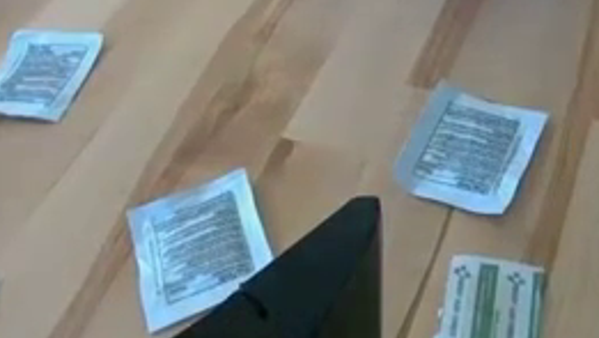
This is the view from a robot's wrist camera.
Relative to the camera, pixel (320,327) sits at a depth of 7.1 centimeters.
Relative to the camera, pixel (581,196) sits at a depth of 28.4 centimeters.
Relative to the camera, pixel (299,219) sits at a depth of 31.2 centimeters.
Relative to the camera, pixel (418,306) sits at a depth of 27.5 centimeters.
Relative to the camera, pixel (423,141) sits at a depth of 31.7 centimeters.
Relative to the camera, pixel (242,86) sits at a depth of 36.7 centimeters.
